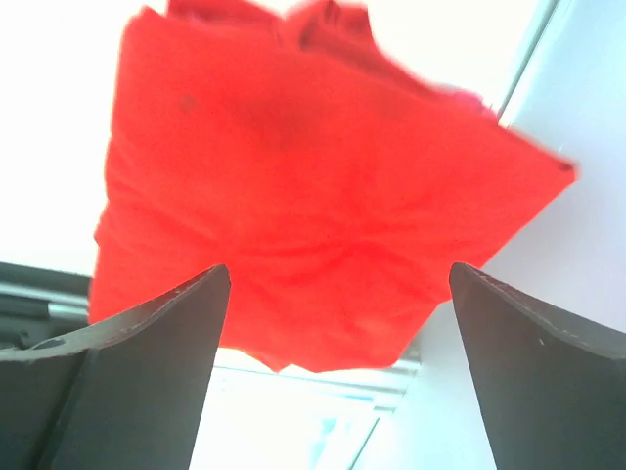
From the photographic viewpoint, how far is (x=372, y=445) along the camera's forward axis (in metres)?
0.419

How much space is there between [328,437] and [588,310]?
0.990ft

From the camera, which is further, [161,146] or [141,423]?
[161,146]

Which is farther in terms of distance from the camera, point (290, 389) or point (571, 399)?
point (290, 389)

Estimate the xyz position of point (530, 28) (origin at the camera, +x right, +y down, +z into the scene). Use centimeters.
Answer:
(14.1, -13.7, 24.6)

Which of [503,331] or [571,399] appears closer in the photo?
[571,399]

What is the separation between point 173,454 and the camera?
10.5 centimetres

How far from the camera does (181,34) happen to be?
0.590 feet

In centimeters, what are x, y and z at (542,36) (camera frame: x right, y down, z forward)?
(15.2, -13.5, 25.1)

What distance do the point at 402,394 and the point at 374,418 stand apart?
49 mm

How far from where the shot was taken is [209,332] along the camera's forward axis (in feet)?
0.424

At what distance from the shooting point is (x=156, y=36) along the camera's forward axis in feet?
0.590

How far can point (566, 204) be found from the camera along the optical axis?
24.2 cm

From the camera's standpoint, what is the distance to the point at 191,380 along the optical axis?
11.5 cm

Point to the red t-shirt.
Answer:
(293, 196)

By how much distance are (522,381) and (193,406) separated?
0.307 feet

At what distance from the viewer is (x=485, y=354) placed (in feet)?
0.381

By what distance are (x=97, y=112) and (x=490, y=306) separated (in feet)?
0.853
